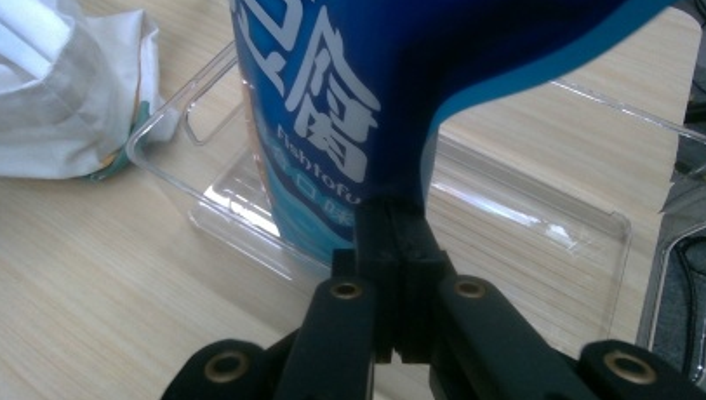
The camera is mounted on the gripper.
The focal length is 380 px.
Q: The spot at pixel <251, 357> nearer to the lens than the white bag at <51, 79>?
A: Yes.
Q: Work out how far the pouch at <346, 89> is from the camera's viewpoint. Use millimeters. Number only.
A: 82
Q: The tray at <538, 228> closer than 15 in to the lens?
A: Yes.
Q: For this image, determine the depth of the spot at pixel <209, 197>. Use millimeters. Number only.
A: 246
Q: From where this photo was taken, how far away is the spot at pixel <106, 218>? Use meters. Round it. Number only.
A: 0.23
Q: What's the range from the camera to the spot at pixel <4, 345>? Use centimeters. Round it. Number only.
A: 20
